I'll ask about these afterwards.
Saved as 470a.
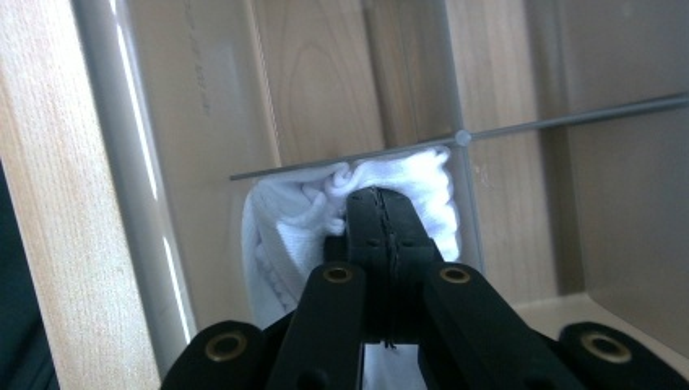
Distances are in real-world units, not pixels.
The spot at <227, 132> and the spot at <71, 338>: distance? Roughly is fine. Approx. 106 millimeters
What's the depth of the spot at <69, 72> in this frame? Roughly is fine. Approx. 133 millimeters
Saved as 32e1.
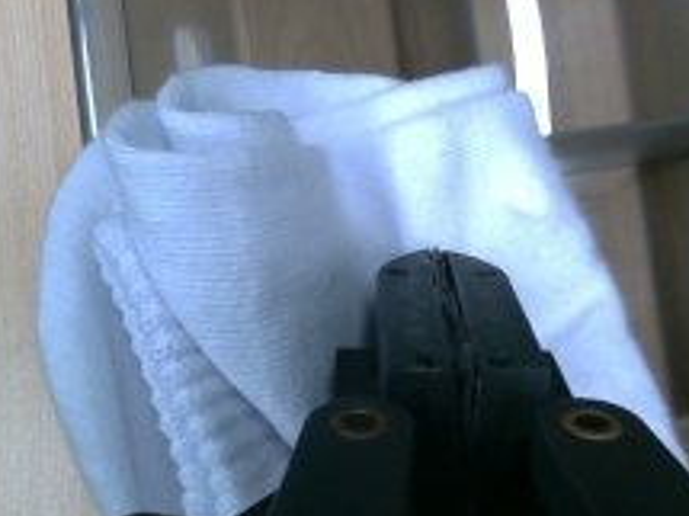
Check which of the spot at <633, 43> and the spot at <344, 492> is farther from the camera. The spot at <633, 43>
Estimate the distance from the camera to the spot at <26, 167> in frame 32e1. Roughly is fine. Approx. 193 millimeters
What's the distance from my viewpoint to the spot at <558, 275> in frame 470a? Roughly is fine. Approx. 141 millimeters
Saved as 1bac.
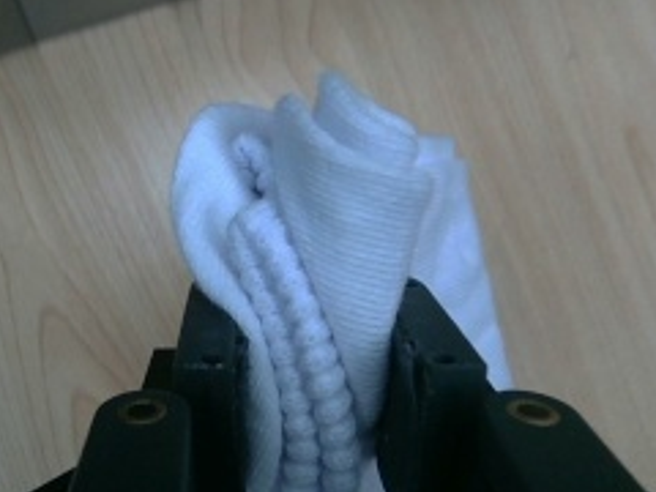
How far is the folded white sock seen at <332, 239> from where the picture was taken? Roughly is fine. Approx. 89 millimeters
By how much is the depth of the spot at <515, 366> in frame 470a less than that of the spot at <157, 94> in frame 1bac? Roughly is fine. 147 millimeters
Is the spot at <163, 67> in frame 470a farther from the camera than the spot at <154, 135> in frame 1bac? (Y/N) N
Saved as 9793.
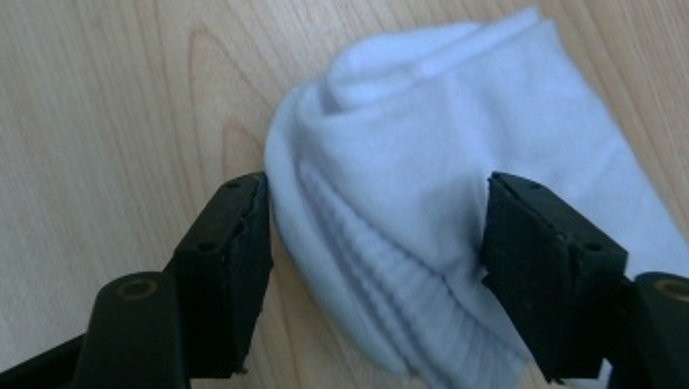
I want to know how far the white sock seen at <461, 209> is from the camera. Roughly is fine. Approx. 86 millimeters
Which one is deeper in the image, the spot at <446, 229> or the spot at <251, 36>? The spot at <251, 36>
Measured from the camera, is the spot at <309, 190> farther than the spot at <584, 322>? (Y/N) Y
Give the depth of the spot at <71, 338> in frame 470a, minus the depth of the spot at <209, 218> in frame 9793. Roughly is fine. 65 millimeters
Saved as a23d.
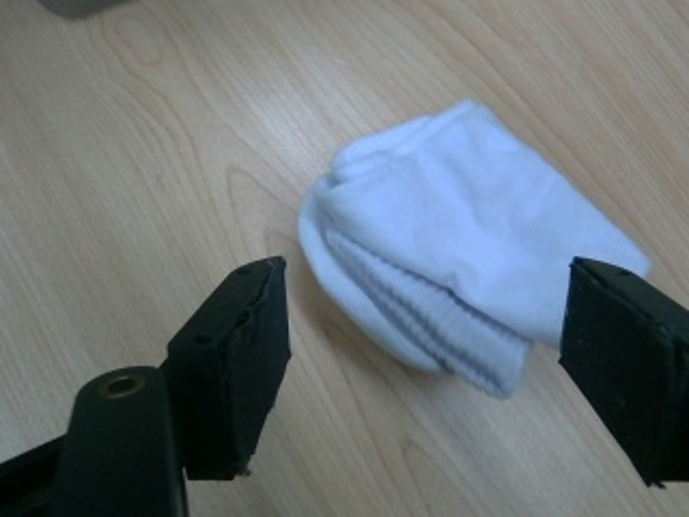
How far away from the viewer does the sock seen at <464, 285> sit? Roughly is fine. Approx. 136 millimeters
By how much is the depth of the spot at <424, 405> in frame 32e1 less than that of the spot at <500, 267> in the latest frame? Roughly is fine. 61 millimeters
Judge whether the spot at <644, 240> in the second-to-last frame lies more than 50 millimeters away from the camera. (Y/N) Y
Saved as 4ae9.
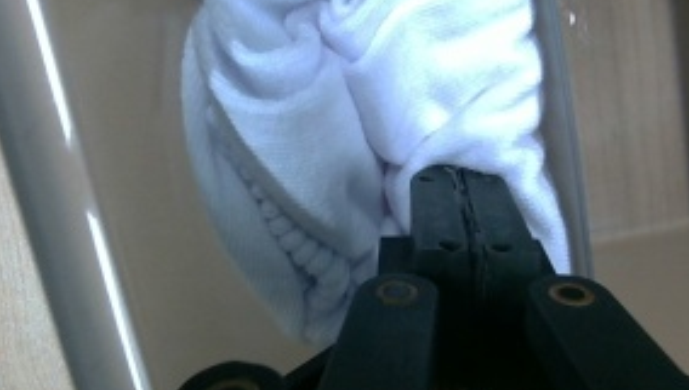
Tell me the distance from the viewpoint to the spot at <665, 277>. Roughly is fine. Approx. 134 millimeters
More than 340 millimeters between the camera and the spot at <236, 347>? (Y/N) N
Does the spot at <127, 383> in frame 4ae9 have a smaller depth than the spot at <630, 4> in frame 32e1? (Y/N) Y
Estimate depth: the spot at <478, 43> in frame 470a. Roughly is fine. Approx. 132 millimeters
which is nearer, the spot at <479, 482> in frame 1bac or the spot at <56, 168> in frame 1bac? The spot at <479, 482> in frame 1bac
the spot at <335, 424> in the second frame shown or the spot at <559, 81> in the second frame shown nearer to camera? The spot at <335, 424> in the second frame shown
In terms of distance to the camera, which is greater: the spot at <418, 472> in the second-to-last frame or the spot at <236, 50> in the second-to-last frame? The spot at <236, 50> in the second-to-last frame
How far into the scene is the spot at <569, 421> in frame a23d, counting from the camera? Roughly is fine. Approx. 165 millimeters
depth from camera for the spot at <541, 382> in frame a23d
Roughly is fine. Approx. 168 millimeters
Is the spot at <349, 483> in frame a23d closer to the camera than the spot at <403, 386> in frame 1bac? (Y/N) N
